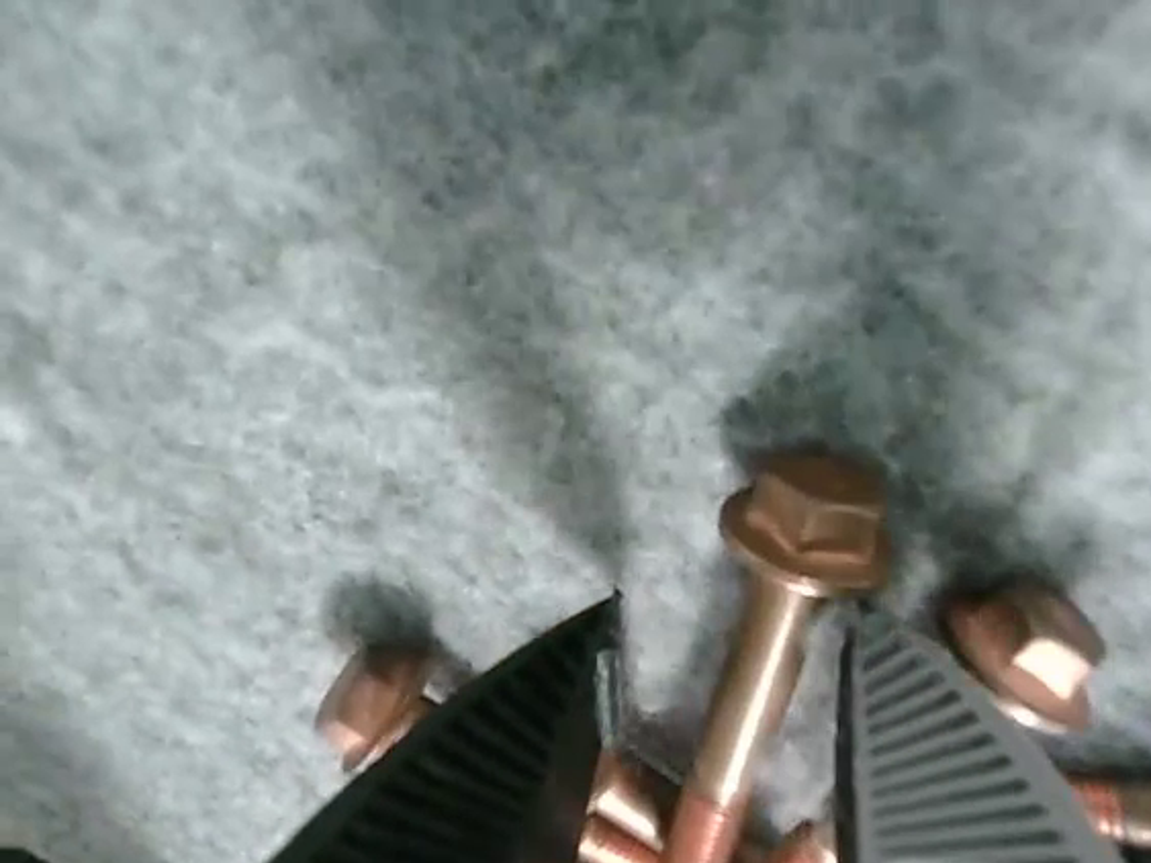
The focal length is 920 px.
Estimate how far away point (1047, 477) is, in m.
0.104
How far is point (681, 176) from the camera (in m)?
0.093
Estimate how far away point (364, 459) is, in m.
0.120
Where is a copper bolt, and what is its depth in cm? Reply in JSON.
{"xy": [1025, 639], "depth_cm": 10.3}
